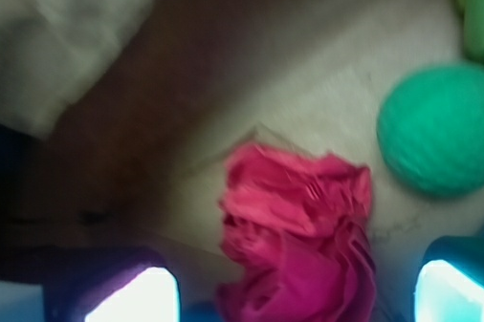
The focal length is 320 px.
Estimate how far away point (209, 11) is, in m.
0.112
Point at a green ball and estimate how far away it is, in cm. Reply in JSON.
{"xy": [447, 125], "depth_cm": 8.2}
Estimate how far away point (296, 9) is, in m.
0.119
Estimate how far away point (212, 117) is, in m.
0.129
